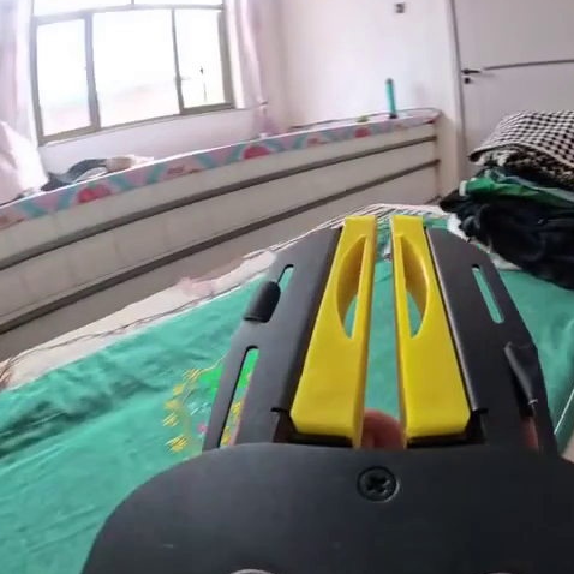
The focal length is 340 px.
**Question:** distance camera pixel [196, 467]
Round it.
**Answer:** 0.06 meters, roughly.

**Question:** Which of pixel [358, 460] and pixel [489, 129] is the camera farther from?
**Answer:** The farther one is pixel [489, 129].

**Question:** Depth to pixel [304, 398], please. Round it.
**Answer:** I'd estimate 0.07 meters.

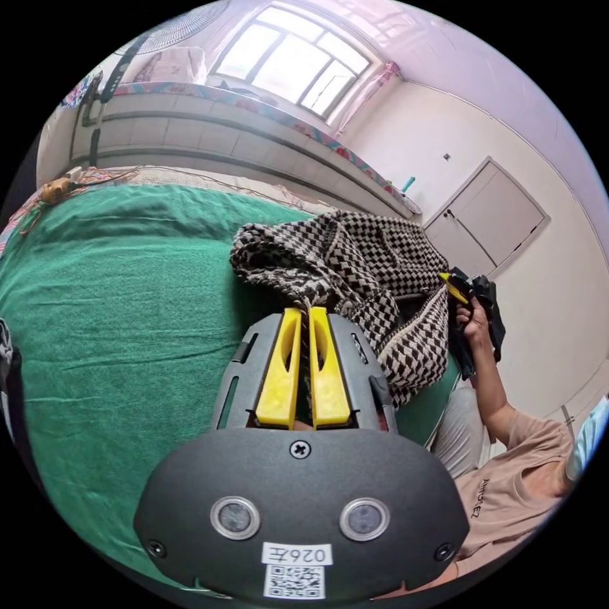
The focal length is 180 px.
**Question:** distance camera pixel [159, 333]
Round it.
**Answer:** 0.19 meters, roughly.

**Question:** Which of pixel [319, 159] and pixel [165, 225] is the camera farther from?
**Answer:** The farther one is pixel [319, 159].

**Question:** Depth to pixel [259, 315], please. Round it.
**Answer:** I'd estimate 0.28 meters.

